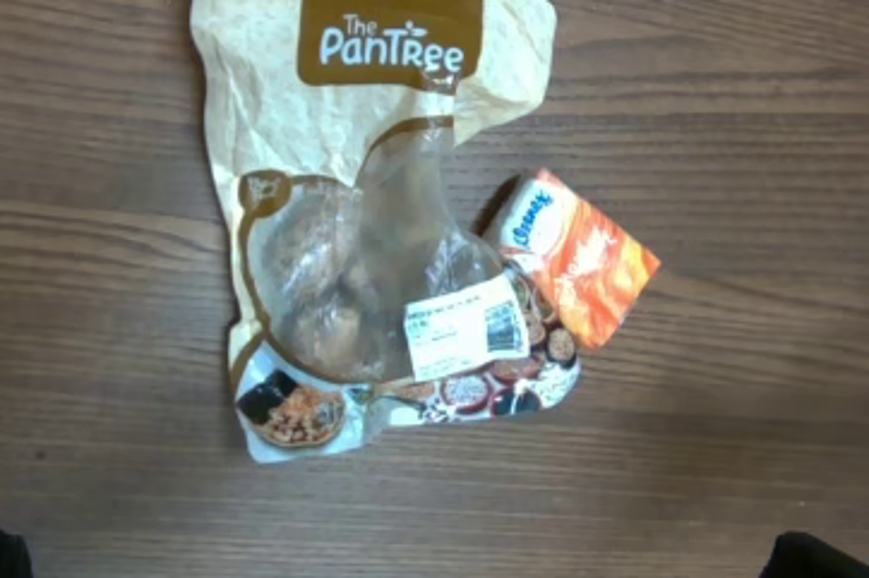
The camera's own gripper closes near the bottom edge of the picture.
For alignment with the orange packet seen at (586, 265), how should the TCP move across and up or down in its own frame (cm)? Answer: right by 9.1 cm, down by 7.2 cm
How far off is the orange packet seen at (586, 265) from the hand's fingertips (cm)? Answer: 27.4 cm
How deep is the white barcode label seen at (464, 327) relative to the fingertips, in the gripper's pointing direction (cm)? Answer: 19.9 cm
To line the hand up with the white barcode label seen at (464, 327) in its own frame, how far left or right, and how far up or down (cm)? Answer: right by 3.2 cm, down by 7.6 cm
